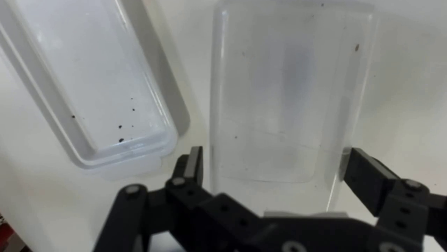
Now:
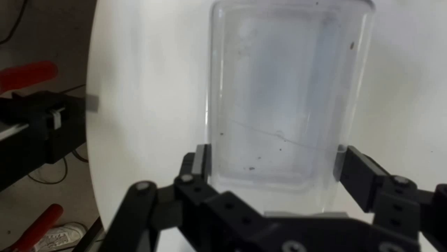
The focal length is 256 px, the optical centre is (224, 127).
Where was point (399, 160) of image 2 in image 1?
[256, 88]
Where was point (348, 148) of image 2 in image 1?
on the gripper
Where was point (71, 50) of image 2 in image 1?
hidden
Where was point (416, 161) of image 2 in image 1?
[274, 84]
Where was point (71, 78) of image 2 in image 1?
hidden
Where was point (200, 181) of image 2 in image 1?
on the gripper
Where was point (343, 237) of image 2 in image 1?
on the gripper
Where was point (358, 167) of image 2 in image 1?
on the gripper
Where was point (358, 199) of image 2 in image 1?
on the gripper
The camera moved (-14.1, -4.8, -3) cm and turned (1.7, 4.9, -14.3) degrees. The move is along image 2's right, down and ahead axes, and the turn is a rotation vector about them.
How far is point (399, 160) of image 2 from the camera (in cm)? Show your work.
In image 1: (256, 88)
Lens distortion: small
Without the rotation = (256, 88) rotated by (-1.7, -4.9, 14.3) degrees = (242, 102)
Parallax in x = 242 - 399 = -157 px
Pixels from centre = 242 - 224 = 18 px
Depth = (focal length * move right - pixels from centre * move ahead) / parallax = (256 * (-14.1) - 18 * (-3)) / (-157) = (-3609.6 - (-54)) / (-157) = -3555.6 / (-157) = 22.6 cm
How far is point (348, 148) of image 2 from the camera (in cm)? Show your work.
In image 1: it moves with the camera, so can't triangulate
Estimated depth ≈ 15.1 cm
